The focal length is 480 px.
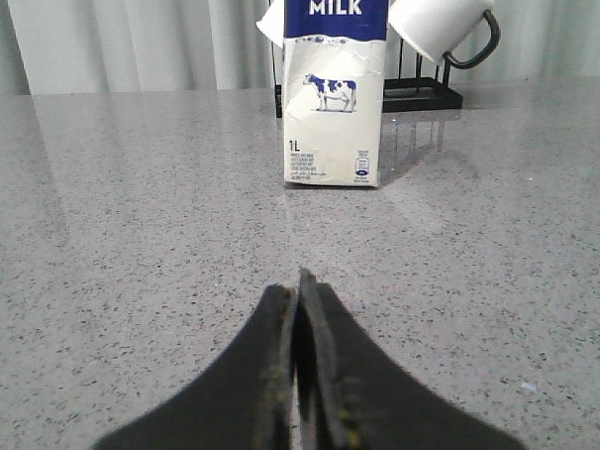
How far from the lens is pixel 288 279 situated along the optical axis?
0.28 meters

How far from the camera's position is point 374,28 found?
0.32 metres

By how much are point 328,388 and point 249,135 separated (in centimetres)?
47.0

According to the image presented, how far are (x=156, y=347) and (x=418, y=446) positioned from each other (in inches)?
7.45

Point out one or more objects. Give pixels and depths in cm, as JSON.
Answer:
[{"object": "milk", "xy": [334, 87], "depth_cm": 34.2}]

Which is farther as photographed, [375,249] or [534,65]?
[534,65]

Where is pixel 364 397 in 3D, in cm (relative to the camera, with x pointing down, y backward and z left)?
(2.4, -7.0, -0.9)

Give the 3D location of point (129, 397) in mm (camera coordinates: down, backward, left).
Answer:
(70, -202, 69)

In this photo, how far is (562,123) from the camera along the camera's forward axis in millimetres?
519

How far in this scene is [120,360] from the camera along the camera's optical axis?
0.22m

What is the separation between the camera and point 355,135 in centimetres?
35.5

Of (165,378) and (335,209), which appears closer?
(165,378)

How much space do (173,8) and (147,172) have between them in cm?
38.5

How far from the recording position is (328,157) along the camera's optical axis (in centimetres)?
36.6

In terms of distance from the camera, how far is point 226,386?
0.237 ft

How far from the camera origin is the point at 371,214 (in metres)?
0.34

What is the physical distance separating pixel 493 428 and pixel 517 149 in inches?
17.22

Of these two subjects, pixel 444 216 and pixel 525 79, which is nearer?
pixel 444 216
